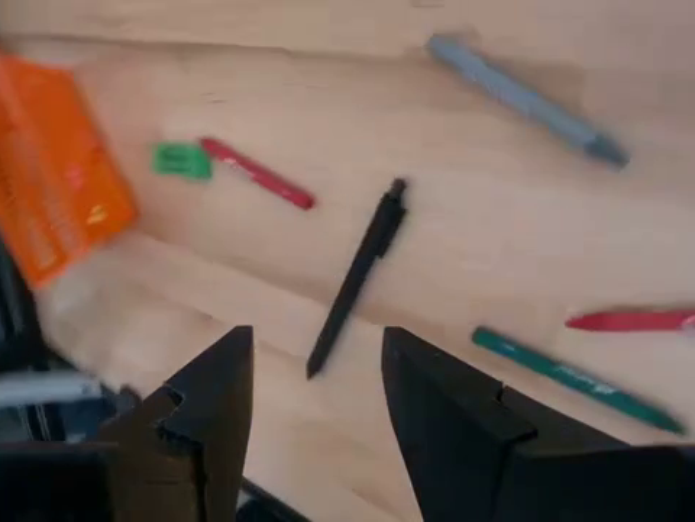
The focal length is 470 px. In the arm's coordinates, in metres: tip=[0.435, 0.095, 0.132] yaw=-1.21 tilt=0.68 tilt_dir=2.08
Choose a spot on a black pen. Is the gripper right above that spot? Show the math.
Black pen: pixel (390, 210)
Going straight down, the gripper lands at: (497, 201)
Error right in the picture ≈ -0.045 m
Error up in the picture ≈ -0.013 m
Picture right, in the arm's axes = (cos(yaw), sin(yaw)) = (cos(-1.21), sin(-1.21)) = (0.353, -0.936)
Picture up, in the arm's axes = (-sin(yaw), cos(yaw)) = (0.936, 0.353)
Move = error right · picture right + error up · picture up = -0.045 · (0.353, -0.936) + (-0.013) · (0.936, 0.353) = (-0.028, 0.038) m
Target = tip + move = (0.435, 0.095) + (-0.028, 0.038) = (0.407, 0.133) m
Distance to move = √((-0.028)² + 0.038²) = 0.047 m
Lined up (within 0.02 m)? 0.047 ≥ 0.02, so no
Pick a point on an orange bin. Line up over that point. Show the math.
Orange bin: pixel (61, 181)
Going straight down, the gripper lands at: (497, 201)
Error right in the picture ≈ -0.268 m
Error up in the picture ≈ -0.027 m, ignoring height (the point only appears above the landing spot because of the viewpoint)
Picture right, in the arm's axes = (cos(yaw), sin(yaw)) = (cos(-1.21), sin(-1.21)) = (0.353, -0.936)
Picture up, in the arm's axes = (-sin(yaw), cos(yaw)) = (0.936, 0.353)
Move = error right · picture right + error up · picture up = -0.268 · (0.353, -0.936) + (-0.027) · (0.936, 0.353) = (-0.120, 0.241) m
Target = tip + move = (0.435, 0.095) + (-0.120, 0.241) = (0.315, 0.336) m
Distance to move = √((-0.120)² + 0.241²) = 0.269 m
Lined up before the move (within 0.02 m)? 0.269 ≥ 0.02, so no
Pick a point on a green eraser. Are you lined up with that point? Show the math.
Green eraser: pixel (181, 158)
Going straight down, the gripper lands at: (497, 201)
Error right in the picture ≈ -0.191 m
Error up in the picture ≈ -0.008 m, ignoring height (the point only appears above the landing spot because of the viewpoint)
Picture right, in the arm's axes = (cos(yaw), sin(yaw)) = (cos(-1.21), sin(-1.21)) = (0.353, -0.936)
Picture up, in the arm's axes = (-sin(yaw), cos(yaw)) = (0.936, 0.353)
Move = error right · picture right + error up · picture up = -0.191 · (0.353, -0.936) + (-0.008) · (0.936, 0.353) = (-0.075, 0.176) m
Target = tip + move = (0.435, 0.095) + (-0.075, 0.176) = (0.360, 0.271) m
Distance to move = √((-0.075)² + 0.176²) = 0.191 m
Lined up (within 0.02 m)? 0.191 ≥ 0.02, so no
